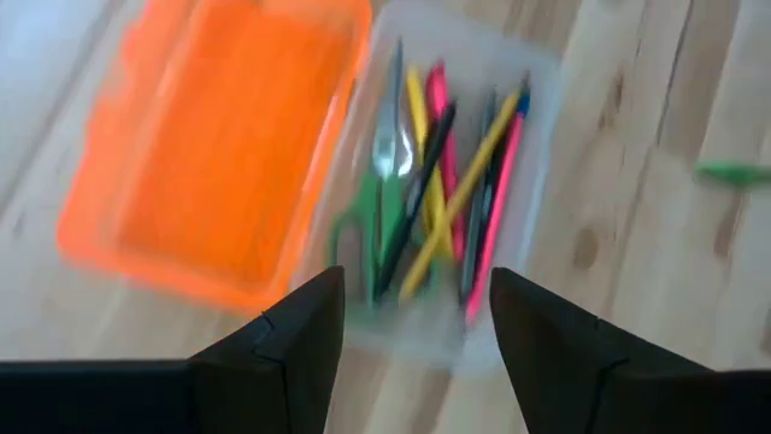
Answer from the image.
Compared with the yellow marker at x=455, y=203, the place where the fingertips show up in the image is lower.
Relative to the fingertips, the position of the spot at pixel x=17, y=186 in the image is higher.
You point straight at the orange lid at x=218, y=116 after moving 12.6 cm to the left and 3.2 cm up.
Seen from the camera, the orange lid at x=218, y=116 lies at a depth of 26.4 cm.
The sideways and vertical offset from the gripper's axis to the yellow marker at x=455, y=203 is 3.5 cm to the right and 2.4 cm down.
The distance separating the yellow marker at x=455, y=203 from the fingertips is 16.4 cm.
